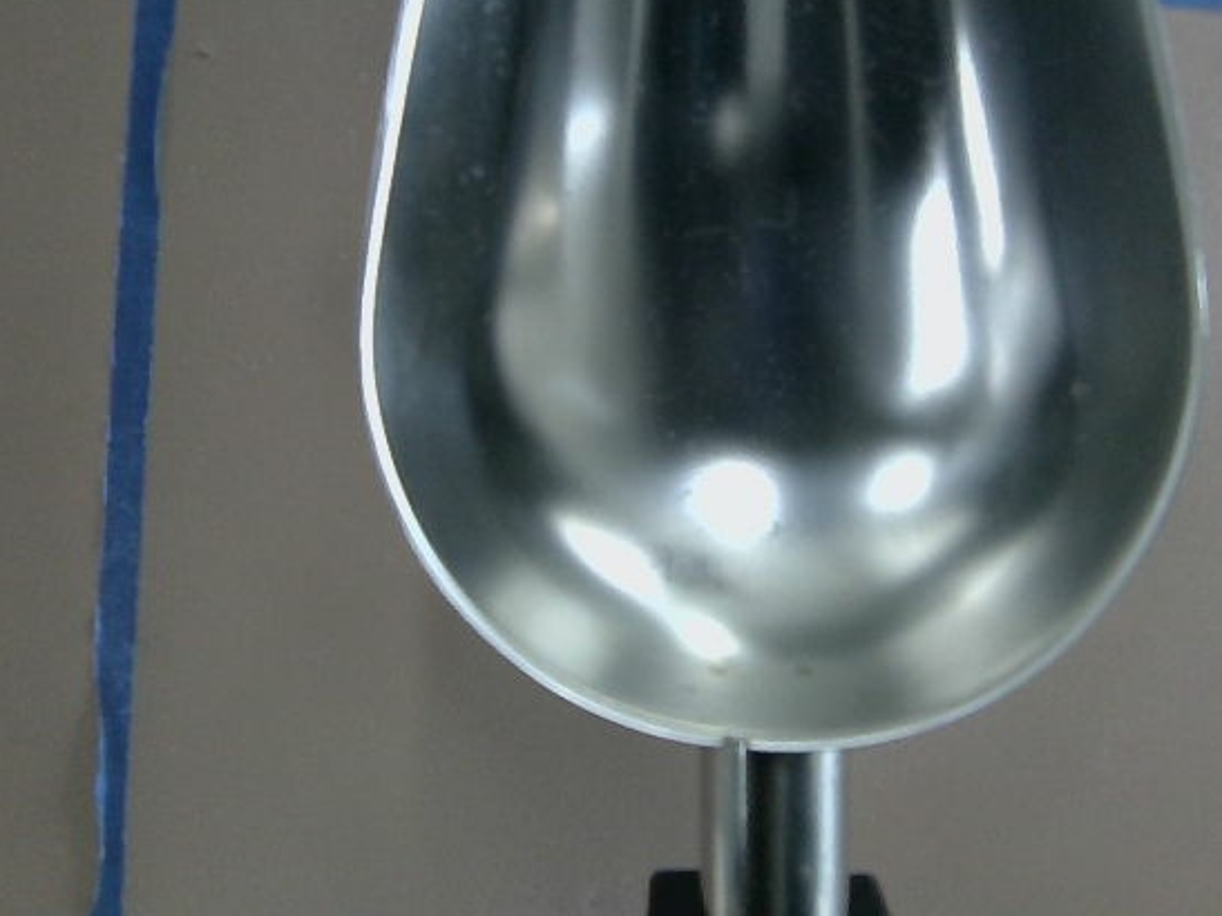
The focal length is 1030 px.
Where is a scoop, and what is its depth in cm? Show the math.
Position in the image: (780, 291)
Edge pixels: (365, 379), (1194, 379)
Span in pixels = 1194 − 365 = 829 px
True span ≈ 11.8 cm
Depth = focal length × true span ÷ span in pixels = 1030 × 11.8 ÷ 829 = 14.7 cm
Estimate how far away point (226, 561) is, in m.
0.26
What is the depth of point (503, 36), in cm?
15.7
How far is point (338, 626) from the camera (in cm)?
26.2
